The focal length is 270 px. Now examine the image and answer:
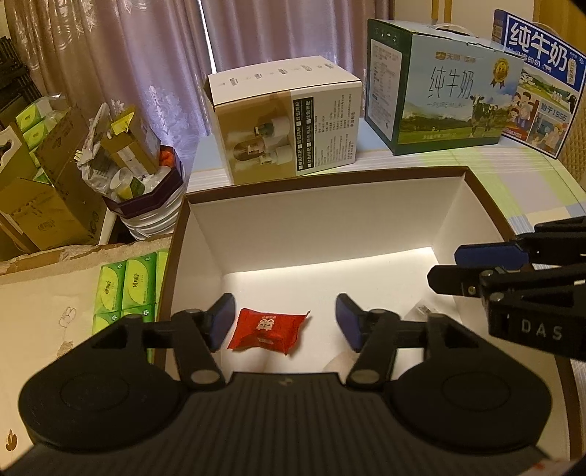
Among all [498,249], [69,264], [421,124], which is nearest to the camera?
[498,249]

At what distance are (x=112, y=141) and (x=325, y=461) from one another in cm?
87.7

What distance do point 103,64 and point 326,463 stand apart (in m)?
1.495

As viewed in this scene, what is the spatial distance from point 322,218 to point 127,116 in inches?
30.47

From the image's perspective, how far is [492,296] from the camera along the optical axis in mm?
95

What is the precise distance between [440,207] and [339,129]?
0.557 ft

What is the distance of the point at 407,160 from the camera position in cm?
38.8

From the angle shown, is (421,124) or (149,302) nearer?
(421,124)

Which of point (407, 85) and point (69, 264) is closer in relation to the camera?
point (407, 85)

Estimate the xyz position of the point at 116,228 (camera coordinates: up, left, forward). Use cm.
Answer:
(1.3, 62.0, 85.7)

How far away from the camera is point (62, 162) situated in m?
0.620

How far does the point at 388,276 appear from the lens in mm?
269

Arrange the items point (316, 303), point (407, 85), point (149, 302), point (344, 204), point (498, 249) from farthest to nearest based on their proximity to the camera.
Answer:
point (149, 302) → point (407, 85) → point (316, 303) → point (344, 204) → point (498, 249)

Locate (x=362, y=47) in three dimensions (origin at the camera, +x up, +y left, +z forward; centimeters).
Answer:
(88.4, -36.4, 105.6)

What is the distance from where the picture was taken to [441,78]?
295 mm

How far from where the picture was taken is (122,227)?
87.9cm

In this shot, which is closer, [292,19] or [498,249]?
[498,249]

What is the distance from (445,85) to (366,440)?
42.5 cm

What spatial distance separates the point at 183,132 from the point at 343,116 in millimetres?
1207

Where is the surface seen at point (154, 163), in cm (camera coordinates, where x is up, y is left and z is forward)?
(21.6, 42.0, 77.8)

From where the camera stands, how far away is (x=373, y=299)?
0.254 meters

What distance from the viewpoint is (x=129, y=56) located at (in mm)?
916

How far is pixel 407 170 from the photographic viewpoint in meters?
0.201
